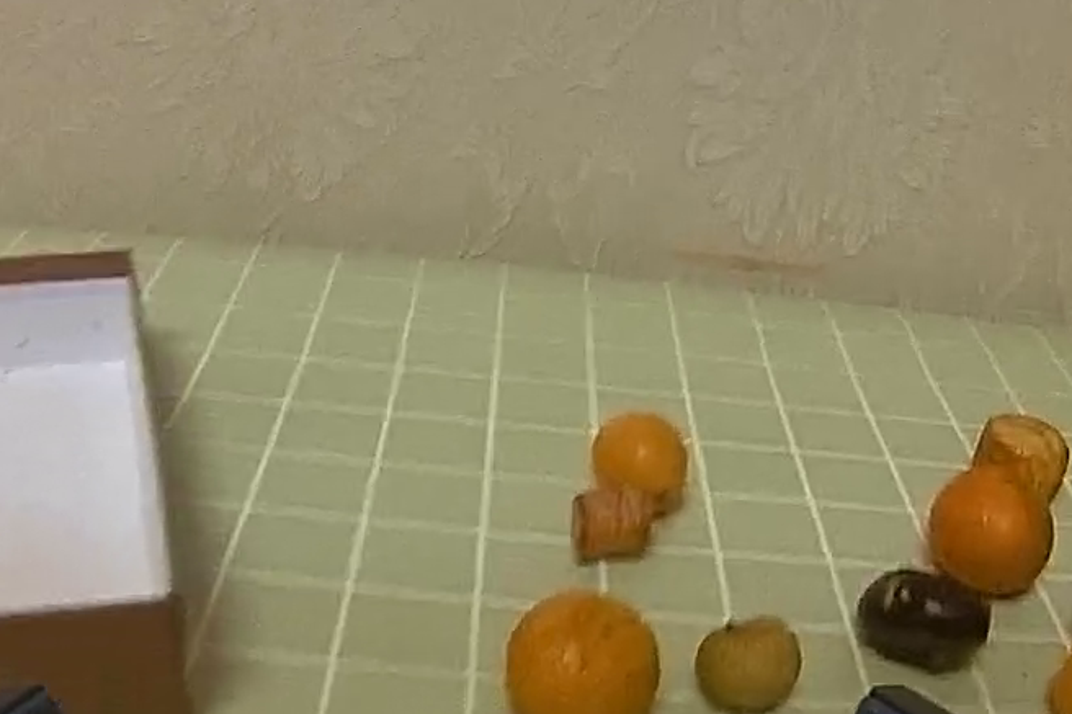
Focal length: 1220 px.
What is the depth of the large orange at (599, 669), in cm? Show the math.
Actual size ≈ 3.9 cm
Edges: (505, 669), (659, 669)
Size in the image = 659 - 505 = 154 px
Distance from the camera = focal length · actual size / size in the image = 1220 · 3.9 / 154 = 30.9 cm
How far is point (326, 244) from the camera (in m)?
0.597
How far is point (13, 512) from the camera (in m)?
0.370
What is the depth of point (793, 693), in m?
0.330
